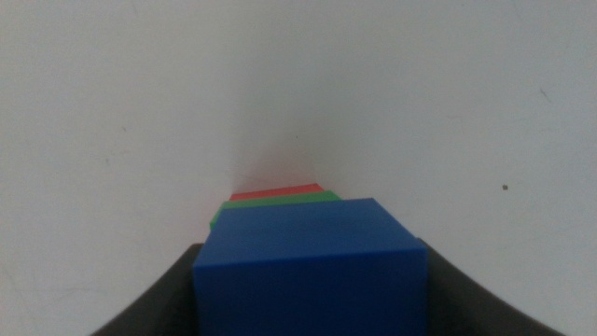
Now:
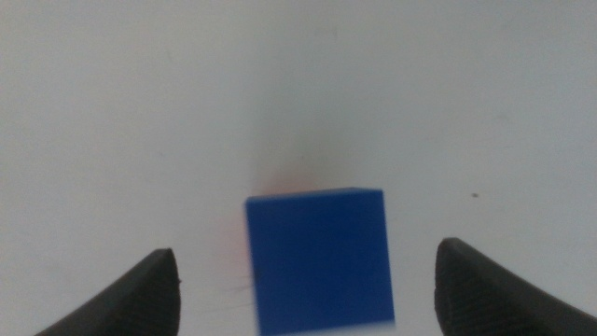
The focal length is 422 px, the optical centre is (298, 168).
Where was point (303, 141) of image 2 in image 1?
[299, 118]
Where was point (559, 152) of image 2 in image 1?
out of view
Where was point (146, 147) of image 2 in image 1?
[108, 122]
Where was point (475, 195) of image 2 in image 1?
[505, 187]
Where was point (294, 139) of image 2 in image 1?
[287, 115]
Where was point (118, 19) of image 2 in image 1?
out of view
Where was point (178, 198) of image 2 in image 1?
[147, 184]
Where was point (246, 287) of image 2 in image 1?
hidden
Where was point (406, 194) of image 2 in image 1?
[422, 184]
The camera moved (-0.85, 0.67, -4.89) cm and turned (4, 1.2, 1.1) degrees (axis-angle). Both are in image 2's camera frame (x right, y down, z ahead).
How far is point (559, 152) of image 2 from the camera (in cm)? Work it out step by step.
In image 1: out of view, so can't triangulate
Depth ≈ 30.2 cm
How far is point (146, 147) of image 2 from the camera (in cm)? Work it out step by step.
In image 1: (108, 122)
Lens distortion: small
Corrected for the turn = (108, 122) rotated by (-4, -1.2, -1.1) degrees = (98, 155)
Parallax in x = 98 − 146 = -48 px
Pixels from centre = 98 − 298 = -200 px
Depth = (focal length × move right − pixels from centre × move ahead) / parallax = (422 × (-0.85) − (-200) × (-4.89)) / (-48) = (-358.7 − 978) / (-48) = -1336.7 / (-48) = 27.8 cm
